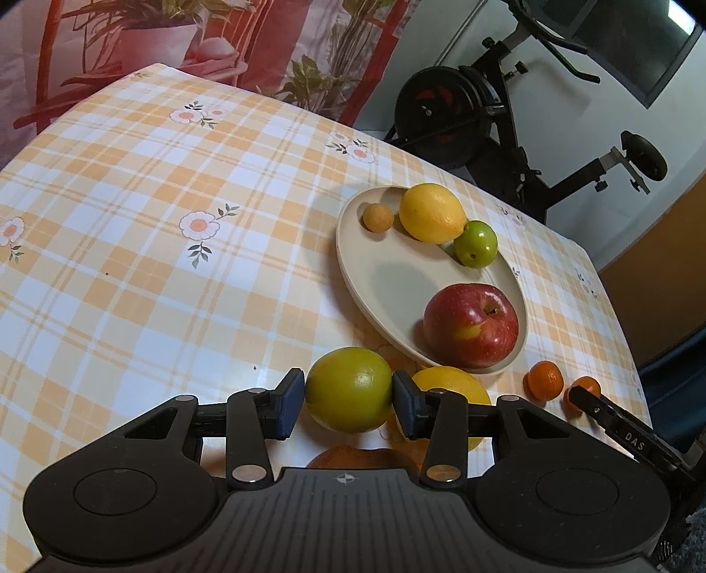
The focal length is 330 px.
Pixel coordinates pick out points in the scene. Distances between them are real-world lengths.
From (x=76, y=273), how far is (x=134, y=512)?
19.5cm

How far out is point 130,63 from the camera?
1.105ft

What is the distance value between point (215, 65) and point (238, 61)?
57mm

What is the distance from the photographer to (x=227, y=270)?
8.52 inches

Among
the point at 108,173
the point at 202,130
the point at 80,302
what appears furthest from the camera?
the point at 202,130

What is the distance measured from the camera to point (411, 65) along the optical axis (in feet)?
4.064

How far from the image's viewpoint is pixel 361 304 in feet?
0.701

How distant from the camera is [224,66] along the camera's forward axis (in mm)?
492

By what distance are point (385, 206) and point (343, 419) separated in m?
0.201

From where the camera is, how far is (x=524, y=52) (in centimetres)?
101.1

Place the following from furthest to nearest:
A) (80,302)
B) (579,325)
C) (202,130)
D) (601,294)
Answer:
(601,294) → (579,325) → (202,130) → (80,302)

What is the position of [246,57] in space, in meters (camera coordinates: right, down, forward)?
(-0.199, -0.488, 0.514)

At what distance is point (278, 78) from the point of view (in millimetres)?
625

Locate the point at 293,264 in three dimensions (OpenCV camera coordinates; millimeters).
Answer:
(-38, -25, 242)

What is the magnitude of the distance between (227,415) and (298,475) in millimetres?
34

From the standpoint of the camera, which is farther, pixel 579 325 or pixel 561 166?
pixel 561 166

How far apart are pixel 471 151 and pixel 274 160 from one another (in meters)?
1.136

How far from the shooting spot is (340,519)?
0.161 feet

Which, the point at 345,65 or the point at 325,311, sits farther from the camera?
the point at 345,65

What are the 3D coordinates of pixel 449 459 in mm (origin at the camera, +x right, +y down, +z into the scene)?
(23, 36, 65)

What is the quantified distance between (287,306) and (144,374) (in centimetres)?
10.4

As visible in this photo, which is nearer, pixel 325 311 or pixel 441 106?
pixel 325 311

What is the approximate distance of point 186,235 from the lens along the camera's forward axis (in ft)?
0.716
